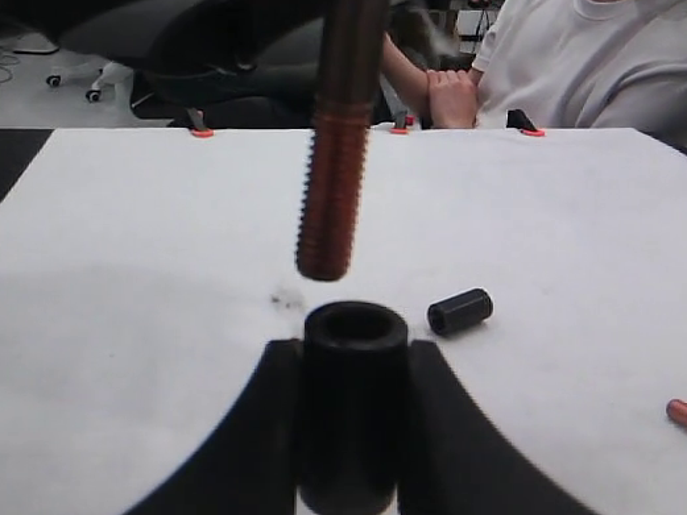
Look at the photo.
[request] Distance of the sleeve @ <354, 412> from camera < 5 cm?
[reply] nope
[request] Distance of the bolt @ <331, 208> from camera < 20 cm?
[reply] yep
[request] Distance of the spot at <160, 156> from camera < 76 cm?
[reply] yep
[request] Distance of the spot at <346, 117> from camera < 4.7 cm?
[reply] nope
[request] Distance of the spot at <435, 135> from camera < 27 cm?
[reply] nope
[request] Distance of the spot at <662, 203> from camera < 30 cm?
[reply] nope
